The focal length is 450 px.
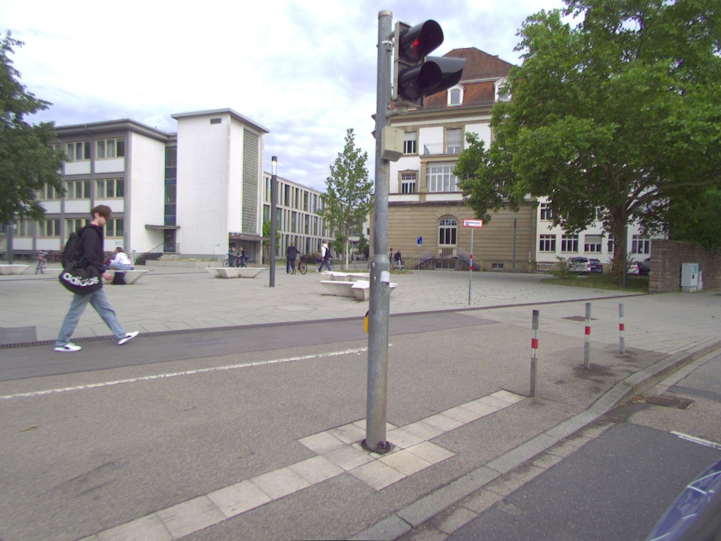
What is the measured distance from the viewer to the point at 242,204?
133ft

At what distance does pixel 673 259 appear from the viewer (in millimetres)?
20852

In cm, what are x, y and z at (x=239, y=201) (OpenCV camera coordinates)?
(-1090, -598, 3979)

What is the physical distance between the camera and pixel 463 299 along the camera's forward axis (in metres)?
13.8

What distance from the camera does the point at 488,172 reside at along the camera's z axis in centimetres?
2569

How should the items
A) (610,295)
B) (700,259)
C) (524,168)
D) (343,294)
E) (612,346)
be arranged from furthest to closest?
(700,259) > (524,168) > (610,295) > (343,294) > (612,346)

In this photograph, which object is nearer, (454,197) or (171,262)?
(171,262)

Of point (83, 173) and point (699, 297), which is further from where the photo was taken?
point (83, 173)

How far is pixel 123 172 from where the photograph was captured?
3581cm

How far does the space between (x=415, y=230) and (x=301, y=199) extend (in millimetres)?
38886

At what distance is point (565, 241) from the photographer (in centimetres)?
5720

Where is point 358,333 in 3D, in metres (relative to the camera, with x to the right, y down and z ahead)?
(-0.05, 1.05, 7.69)

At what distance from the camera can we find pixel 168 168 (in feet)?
129

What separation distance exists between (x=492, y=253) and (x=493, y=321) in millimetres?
30884

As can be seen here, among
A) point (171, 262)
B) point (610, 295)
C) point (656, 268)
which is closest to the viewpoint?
point (610, 295)

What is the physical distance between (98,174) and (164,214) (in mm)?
5994

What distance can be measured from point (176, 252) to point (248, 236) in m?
6.81

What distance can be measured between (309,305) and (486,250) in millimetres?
31033

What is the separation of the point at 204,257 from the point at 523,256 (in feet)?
90.2

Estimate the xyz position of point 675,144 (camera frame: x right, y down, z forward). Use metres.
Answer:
(12.79, -4.94, 18.69)

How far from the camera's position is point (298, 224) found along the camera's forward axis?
248 feet

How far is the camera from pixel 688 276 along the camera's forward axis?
2172 cm

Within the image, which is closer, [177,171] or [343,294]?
[343,294]
